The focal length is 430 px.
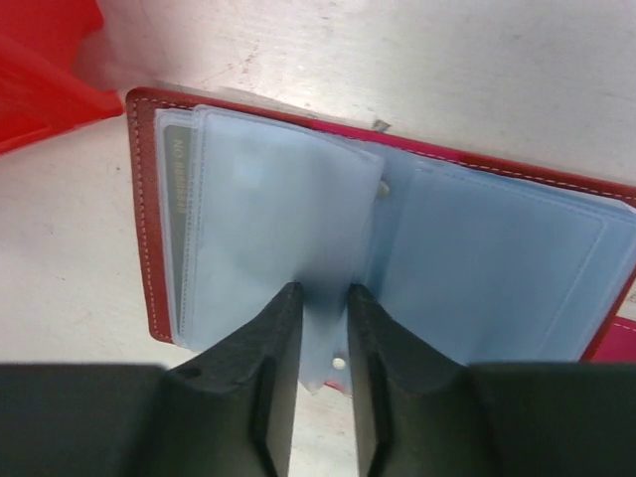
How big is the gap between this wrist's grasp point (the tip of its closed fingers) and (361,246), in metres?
0.02

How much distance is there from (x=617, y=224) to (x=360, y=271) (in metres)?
0.07

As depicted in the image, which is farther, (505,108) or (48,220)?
(48,220)

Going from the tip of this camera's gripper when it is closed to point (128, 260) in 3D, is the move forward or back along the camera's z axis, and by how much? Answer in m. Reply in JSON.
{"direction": "forward", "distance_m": 0.024}

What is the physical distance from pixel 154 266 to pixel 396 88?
110 mm

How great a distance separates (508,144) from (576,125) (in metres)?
0.02

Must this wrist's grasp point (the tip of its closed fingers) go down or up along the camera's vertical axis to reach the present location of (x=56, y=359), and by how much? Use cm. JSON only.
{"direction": "down", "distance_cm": 4.2}

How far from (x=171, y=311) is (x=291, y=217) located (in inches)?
2.78

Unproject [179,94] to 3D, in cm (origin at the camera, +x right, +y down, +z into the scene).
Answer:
(-4.3, -4.4, 13.3)

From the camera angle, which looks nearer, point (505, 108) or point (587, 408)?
point (587, 408)

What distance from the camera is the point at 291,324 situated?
105 mm

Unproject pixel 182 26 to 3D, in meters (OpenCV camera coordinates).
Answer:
(-0.039, -0.061, 0.124)

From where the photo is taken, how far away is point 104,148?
151 mm

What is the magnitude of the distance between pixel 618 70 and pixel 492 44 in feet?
0.10

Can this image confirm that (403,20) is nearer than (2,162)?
Yes

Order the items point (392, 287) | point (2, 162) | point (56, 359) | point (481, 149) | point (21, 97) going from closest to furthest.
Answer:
point (21, 97), point (481, 149), point (392, 287), point (2, 162), point (56, 359)

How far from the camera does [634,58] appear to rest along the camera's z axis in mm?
101

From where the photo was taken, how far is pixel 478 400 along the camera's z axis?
3.2 cm

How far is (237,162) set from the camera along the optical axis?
13.7 cm

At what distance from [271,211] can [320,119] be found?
34 millimetres

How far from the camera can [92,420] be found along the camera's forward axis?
0.03 meters

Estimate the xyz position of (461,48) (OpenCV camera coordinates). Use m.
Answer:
(0.037, -0.049, 0.109)

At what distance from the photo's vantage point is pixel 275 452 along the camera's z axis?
65 millimetres

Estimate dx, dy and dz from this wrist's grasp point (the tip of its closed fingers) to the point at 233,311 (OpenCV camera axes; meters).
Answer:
(-0.034, 0.009, 0.013)

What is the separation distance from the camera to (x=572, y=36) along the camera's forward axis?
0.334 feet

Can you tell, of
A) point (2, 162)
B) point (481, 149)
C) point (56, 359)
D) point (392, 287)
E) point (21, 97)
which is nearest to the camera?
point (21, 97)

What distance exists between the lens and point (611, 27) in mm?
99
